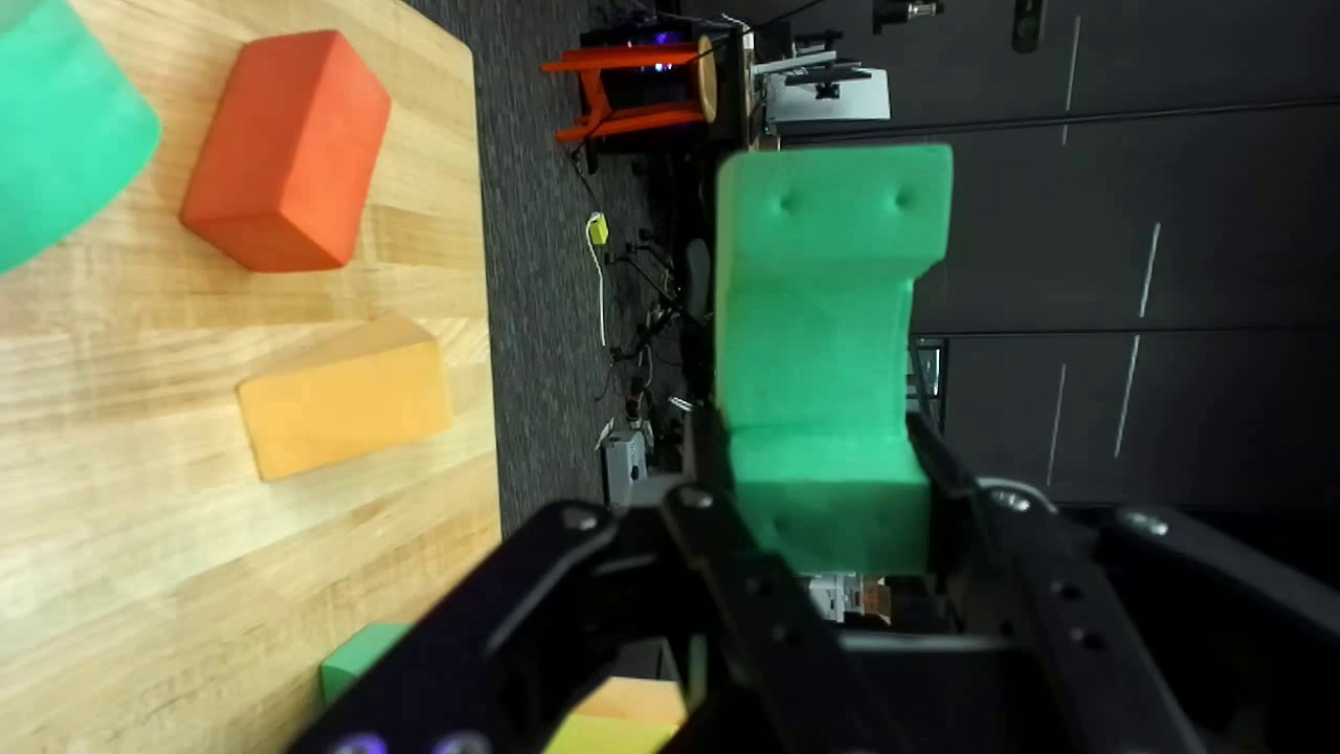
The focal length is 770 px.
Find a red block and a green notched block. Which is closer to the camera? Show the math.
Red block: pixel (288, 156), depth: about 23.7 cm
Green notched block: pixel (818, 345), depth: about 15.2 cm
Compare the depths: 15.2 < 23.7
Closer: green notched block
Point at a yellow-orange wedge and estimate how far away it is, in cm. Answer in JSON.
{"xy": [344, 399], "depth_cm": 27.9}
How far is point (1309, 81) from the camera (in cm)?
410.9
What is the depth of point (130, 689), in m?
0.222
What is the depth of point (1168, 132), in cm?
432.7
